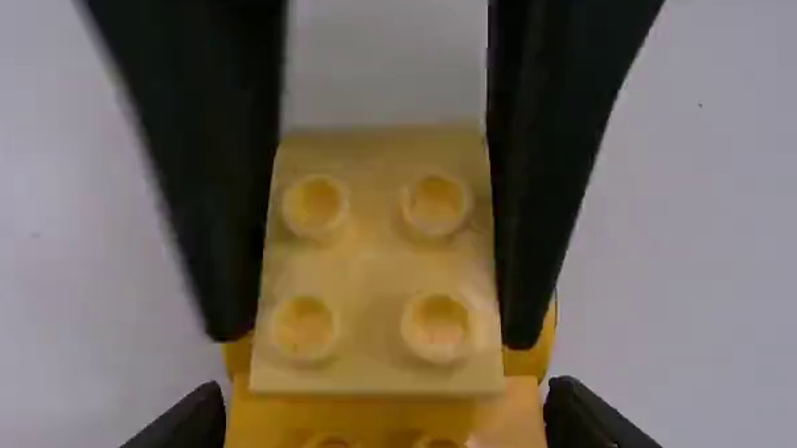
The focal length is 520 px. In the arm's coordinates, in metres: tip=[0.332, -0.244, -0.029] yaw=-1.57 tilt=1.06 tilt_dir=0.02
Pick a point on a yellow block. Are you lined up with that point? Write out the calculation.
Yellow block: pixel (378, 296)
Going straight down, the gripper lands at: (388, 408)
Offset right in the image ≈ 0.000 m
Offset up in the image ≈ 0.009 m
Image right, in the arm's axes = (cos(yaw), sin(yaw)) = (cos(-1.57), sin(-1.57)) = (0.001, -1.000)
Image up, in the arm's axes = (-sin(yaw), cos(yaw)) = (1.000, 0.001)
Move = offset right × image right + offset up × image up = 0.000 × (0.001, -1.000) + 0.009 × (1.000, 0.001) = (0.009, 0.000) m
Goal = tip + move = (0.332, -0.244) + (0.009, 0.000) = (0.341, -0.244) m
Distance to move = √(0.009² + 0.000²) = 0.009 m
Lined up (within 0.02 m)? 0.009 < 0.02, so yes
